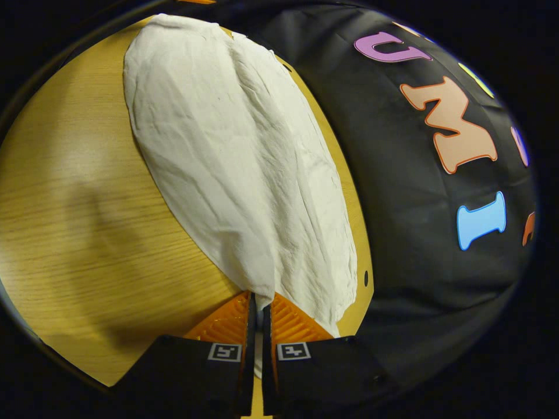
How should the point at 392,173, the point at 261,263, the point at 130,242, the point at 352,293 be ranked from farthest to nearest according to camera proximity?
the point at 392,173 > the point at 352,293 > the point at 261,263 > the point at 130,242

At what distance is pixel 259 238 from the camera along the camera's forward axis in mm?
134

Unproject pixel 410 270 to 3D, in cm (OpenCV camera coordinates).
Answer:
(50.2, 24.8, 53.9)

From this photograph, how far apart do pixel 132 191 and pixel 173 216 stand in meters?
0.032

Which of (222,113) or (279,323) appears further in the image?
(222,113)

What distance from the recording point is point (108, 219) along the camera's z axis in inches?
2.63

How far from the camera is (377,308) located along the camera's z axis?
0.593 metres

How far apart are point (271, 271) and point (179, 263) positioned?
0.067m

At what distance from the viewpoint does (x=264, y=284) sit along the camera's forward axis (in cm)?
12.3

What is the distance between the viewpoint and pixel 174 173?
0.328 ft

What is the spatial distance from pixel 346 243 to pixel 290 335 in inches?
12.06

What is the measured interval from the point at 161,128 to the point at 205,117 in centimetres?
4.6

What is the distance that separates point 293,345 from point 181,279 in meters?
0.077

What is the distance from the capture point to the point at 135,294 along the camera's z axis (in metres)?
0.068

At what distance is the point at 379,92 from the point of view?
477mm

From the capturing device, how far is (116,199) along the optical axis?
0.238ft

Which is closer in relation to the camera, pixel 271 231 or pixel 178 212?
pixel 178 212

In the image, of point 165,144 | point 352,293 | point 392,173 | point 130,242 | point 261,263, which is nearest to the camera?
point 130,242

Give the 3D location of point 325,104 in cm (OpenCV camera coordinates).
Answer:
(19.9, -48.1, 63.2)

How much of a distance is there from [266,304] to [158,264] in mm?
76

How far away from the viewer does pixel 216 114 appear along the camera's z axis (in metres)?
0.141

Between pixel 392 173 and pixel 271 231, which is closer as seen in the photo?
pixel 271 231

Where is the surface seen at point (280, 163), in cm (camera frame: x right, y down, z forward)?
(0.2, -5.1, 17.8)
